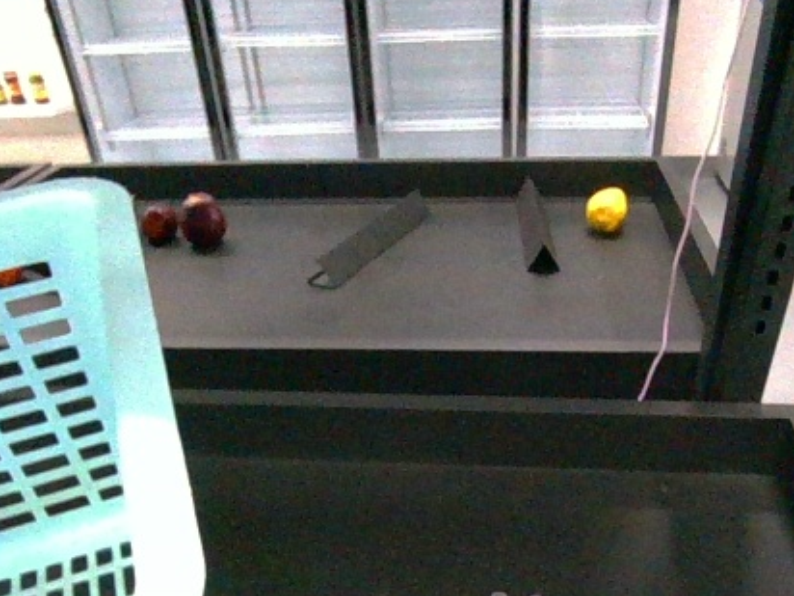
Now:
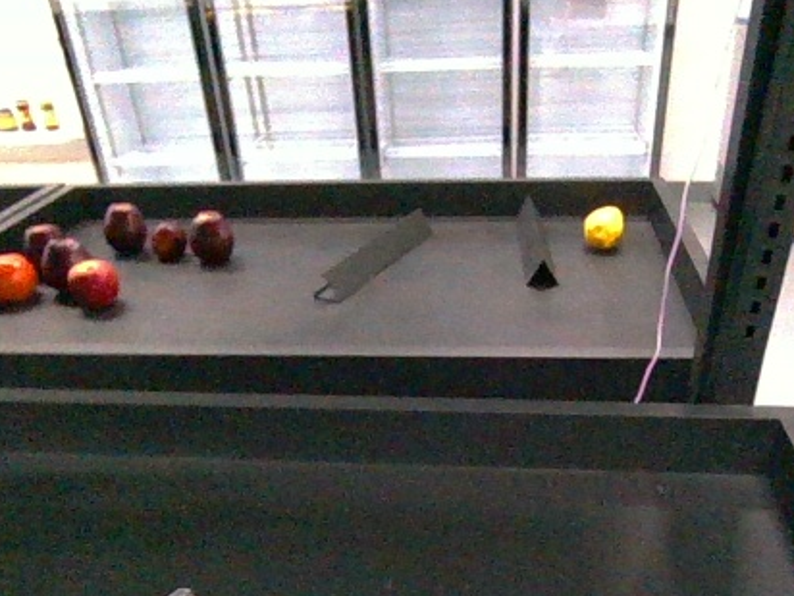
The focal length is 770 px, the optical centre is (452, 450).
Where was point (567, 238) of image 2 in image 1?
[568, 220]
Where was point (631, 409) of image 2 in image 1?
[636, 408]
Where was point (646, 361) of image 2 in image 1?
[652, 355]
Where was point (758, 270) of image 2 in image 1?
[770, 264]
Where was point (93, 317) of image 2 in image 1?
hidden
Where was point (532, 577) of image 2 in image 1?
[534, 586]
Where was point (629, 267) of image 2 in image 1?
[633, 251]
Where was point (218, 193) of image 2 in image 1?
[209, 174]
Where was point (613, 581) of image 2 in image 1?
[617, 590]
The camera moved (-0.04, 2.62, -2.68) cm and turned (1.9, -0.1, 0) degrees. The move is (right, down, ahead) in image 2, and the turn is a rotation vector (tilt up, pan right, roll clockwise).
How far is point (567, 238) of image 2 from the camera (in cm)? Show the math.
Match in image 1: (568, 220)
Lens distortion: small
Corrected for the turn = (568, 220) rotated by (-1.9, 0.1, 0) degrees = (568, 247)
Shift in y = 247 − 238 = 9 px, too small to triangulate
Depth by eye ≈ 140.3 cm
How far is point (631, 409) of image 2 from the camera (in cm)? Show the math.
Match in image 1: (636, 408)
Lens distortion: small
Corrected for the turn = (636, 408) rotated by (-1.9, 0.1, 0) degrees = (637, 434)
Shift in y = 434 − 409 = 25 px
Pixels from centre = 434 − 450 = -16 px
Depth = (focal length × move down − pixels from centre × move ahead) ÷ shift = (770 × 2.62 − (-16) × (-2.68)) ÷ 25 = (2017.4 − 42.88) ÷ 25 = 1974.52 ÷ 25 = 79.0 cm
